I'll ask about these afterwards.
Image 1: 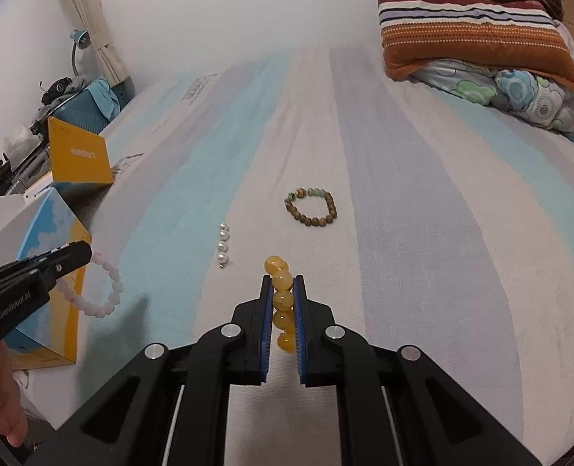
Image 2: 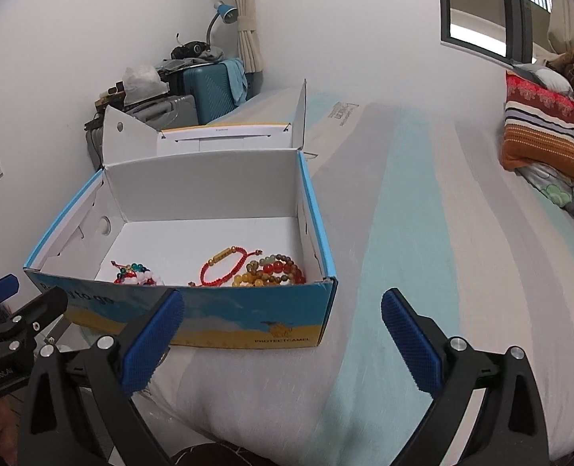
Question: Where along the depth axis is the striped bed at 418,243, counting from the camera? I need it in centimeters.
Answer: 34.5

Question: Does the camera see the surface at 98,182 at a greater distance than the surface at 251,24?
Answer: no

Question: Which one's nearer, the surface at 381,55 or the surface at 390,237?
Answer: surface at 390,237

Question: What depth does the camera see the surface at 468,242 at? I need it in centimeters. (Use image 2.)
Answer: 34.0

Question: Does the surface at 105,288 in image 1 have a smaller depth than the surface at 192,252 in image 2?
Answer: yes

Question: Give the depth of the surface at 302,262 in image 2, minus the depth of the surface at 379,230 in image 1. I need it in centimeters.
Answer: 8.5

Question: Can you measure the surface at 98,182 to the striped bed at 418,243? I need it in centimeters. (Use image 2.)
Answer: 52.0

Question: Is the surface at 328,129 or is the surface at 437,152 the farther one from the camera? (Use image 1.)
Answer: surface at 328,129

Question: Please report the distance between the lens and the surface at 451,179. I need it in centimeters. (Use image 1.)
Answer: 27.1

